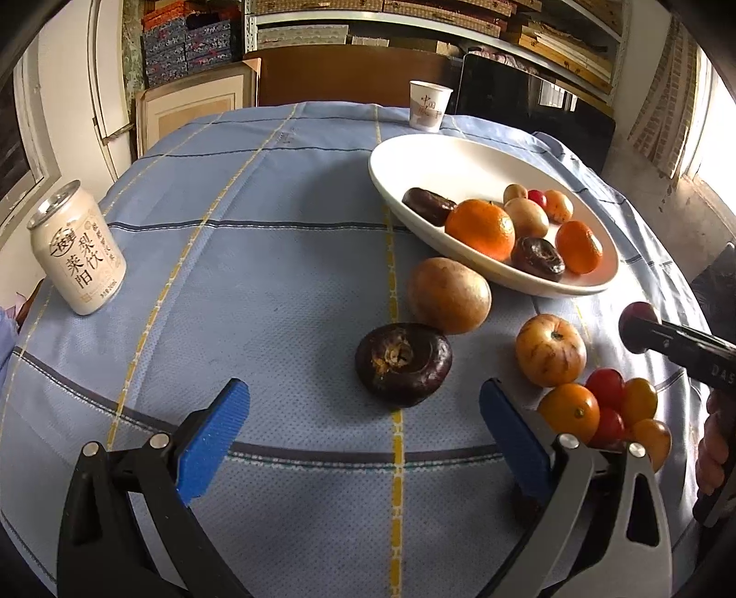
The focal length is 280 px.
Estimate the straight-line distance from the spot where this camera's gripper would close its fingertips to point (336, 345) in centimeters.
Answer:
2.9

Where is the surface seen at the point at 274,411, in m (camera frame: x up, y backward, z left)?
(-0.052, -0.126, 0.043)

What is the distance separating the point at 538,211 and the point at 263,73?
126.0 centimetres

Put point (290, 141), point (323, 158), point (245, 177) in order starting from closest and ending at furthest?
point (245, 177), point (323, 158), point (290, 141)

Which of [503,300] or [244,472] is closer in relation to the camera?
[244,472]

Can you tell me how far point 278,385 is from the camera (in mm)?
135

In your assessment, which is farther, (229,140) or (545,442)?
(229,140)

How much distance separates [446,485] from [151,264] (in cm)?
24.6

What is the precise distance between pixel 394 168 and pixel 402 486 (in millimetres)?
251

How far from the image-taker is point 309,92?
94.9 cm

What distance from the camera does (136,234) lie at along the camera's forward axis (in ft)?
0.650

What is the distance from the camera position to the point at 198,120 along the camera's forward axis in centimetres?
41.6

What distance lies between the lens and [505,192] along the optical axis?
239 millimetres

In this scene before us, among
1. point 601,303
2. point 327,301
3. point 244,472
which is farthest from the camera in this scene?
point 601,303

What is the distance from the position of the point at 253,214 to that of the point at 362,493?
0.218 m

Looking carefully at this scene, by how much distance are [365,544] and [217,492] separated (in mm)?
70

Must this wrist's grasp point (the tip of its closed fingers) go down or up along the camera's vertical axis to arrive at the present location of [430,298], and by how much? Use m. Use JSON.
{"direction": "up", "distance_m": 0.037}

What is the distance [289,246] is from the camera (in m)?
0.197

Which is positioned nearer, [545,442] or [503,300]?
[545,442]

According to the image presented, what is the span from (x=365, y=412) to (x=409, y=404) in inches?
0.90

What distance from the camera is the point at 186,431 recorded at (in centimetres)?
6.8

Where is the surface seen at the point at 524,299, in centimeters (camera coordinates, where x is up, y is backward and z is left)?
(0.3, -18.4, -11.7)

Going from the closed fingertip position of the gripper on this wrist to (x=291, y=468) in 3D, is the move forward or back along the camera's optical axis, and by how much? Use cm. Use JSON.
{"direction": "back", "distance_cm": 2.1}

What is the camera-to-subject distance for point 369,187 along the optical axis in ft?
0.842

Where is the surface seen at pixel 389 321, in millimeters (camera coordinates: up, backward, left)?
(-10, -164, -15)

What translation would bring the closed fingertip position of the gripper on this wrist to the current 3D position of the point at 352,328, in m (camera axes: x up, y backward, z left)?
(0.021, -0.029, 0.006)

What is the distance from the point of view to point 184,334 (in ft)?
0.477
